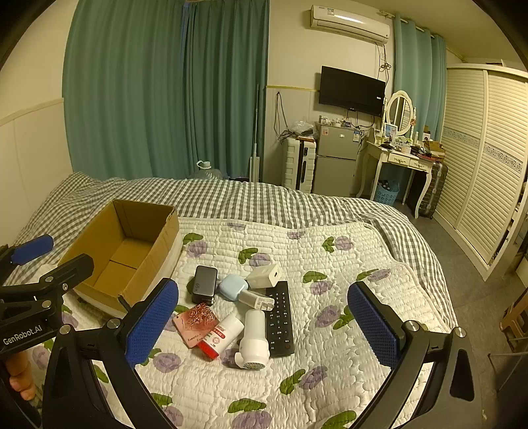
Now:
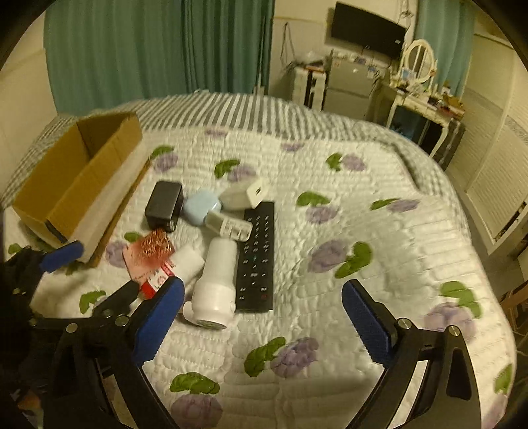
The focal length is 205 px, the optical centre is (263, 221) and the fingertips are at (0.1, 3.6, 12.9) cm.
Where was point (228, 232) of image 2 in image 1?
[259, 306]
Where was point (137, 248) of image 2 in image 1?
[186, 317]
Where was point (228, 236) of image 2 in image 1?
[260, 308]
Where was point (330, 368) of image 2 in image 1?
[336, 378]
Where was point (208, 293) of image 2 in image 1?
[251, 345]
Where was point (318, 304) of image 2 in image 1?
[324, 346]
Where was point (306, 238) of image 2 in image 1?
[311, 305]
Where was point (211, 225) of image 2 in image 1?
[243, 301]
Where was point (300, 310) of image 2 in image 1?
[312, 351]
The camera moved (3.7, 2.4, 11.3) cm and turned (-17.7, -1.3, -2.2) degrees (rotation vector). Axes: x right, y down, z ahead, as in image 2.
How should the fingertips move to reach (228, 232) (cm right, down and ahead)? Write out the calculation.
Same point in image 1: (259, 306)
Lens distortion: small
Corrected for the turn = (259, 306) rotated by (17.7, 1.3, 2.2) degrees = (262, 238)
Parallax in x = 262 - 228 = 34 px
Pixels from centre = 262 - 263 = -1 px
Depth = (focal length · move right - pixels from centre · move ahead) / parallax = (205 · 3.7 - (-1) · 11.3) / 34 = (758.5 - (-11.3)) / 34 = 769.8 / 34 = 22.6 cm
Right of the camera = (x - centre x) · depth / focal length = (228 - 263) · 22.6 / 205 = -3.9 cm
Down from the camera = (y - centre y) · depth / focal length = (232 - 221) · 22.6 / 205 = 1.2 cm
From the fingertips = (right, down, depth) - fingertips = (-3.9, 1.2, 22.6) - (0.1, 3.6, 12.9) = (-4.0, -2.4, 9.7) cm
Is that point where the fingertips would close? no
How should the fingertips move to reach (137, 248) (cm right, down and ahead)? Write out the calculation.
Same point in image 1: (186, 317)
Lens distortion: too large to triangulate
Depth by eye ≈ 23.4 cm
Right of the camera ≈ -16.7 cm
Down from the camera ≈ 3.5 cm
From the fingertips = (right, down, depth) - fingertips = (-16.7, 3.5, 23.4) - (0.1, 3.6, 12.9) = (-16.8, -0.1, 10.5) cm
Is that point where the fingertips would close? no
